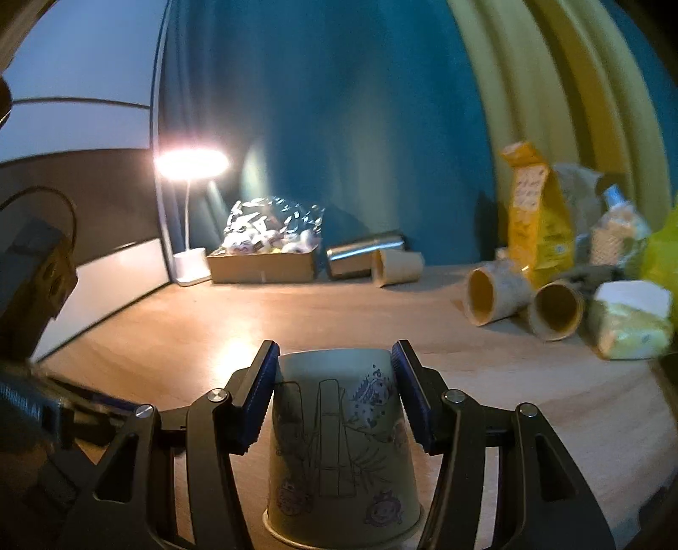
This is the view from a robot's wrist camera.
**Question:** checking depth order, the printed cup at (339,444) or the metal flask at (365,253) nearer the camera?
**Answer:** printed cup

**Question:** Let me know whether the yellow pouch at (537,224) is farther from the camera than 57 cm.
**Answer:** nope

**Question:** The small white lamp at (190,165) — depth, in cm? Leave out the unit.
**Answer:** 52.9

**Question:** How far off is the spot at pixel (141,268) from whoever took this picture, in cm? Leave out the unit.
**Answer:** 51.6

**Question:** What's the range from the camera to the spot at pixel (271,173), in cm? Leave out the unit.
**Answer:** 59.1

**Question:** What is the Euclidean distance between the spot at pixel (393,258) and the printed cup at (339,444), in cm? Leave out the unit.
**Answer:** 41.1

